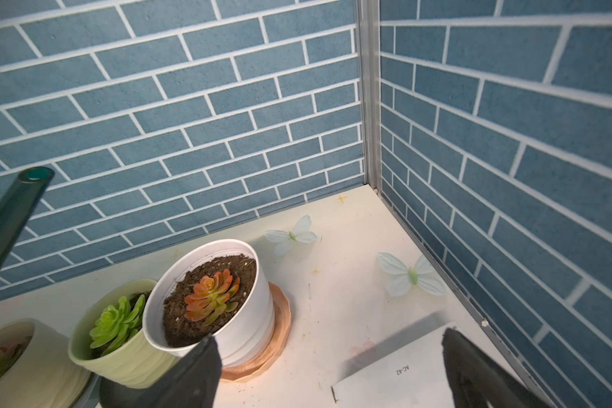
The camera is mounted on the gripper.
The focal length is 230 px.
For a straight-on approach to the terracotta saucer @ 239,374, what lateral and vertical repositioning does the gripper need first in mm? Left by 113 millimetres and down by 220 millimetres
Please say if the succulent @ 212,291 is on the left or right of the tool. Left
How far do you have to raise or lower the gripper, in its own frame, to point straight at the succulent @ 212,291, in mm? Down by 109 millimetres
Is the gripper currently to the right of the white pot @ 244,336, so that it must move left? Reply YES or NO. YES
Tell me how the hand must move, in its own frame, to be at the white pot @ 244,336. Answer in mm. Left by 91 millimetres, down by 139 millimetres and forward by 105 millimetres
